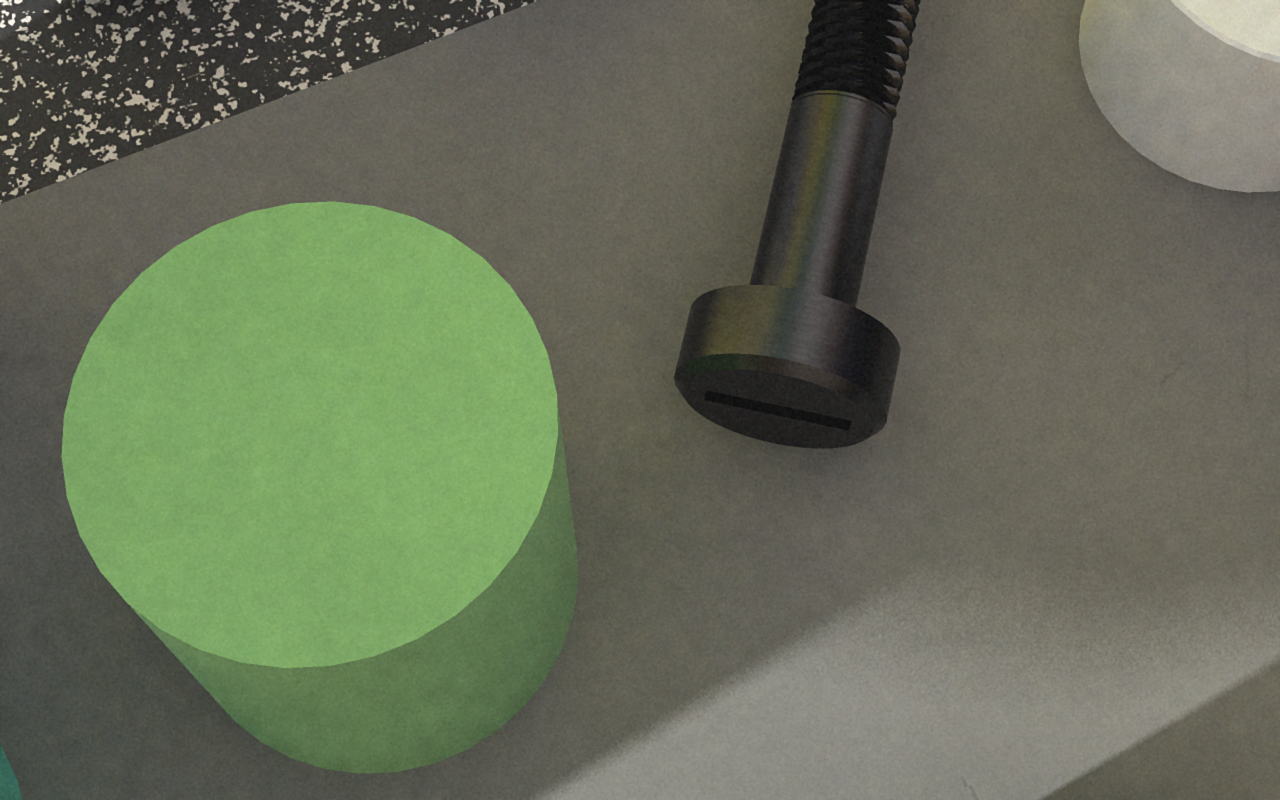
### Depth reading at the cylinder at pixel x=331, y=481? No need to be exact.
24 cm

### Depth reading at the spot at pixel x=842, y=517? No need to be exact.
30 cm

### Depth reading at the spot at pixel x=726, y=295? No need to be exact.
28 cm

